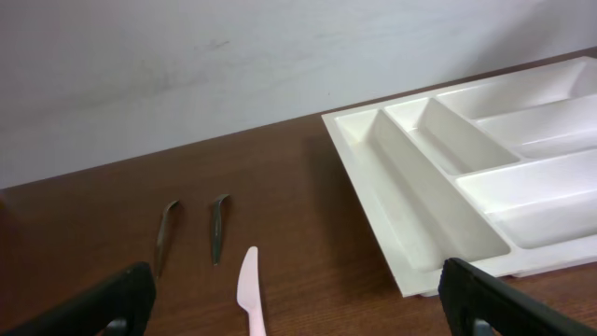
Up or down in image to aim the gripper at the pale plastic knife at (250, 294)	Down
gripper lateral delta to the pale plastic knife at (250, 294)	1.8 inches left
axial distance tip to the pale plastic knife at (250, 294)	5.3 inches
